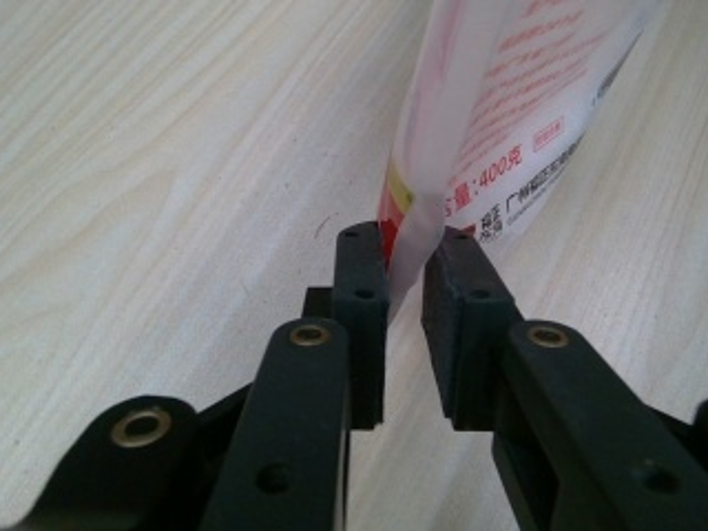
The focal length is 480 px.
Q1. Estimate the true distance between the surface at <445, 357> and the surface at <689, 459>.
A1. Between the surface at <445, 357> and the surface at <689, 459>, the distance is 41mm.

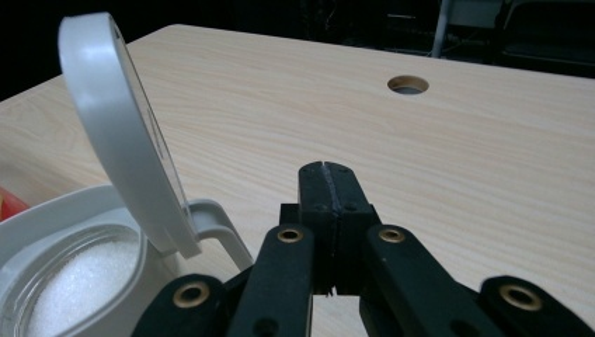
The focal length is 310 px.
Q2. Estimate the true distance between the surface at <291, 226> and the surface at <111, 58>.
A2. Between the surface at <291, 226> and the surface at <111, 58>, the distance is 59mm.

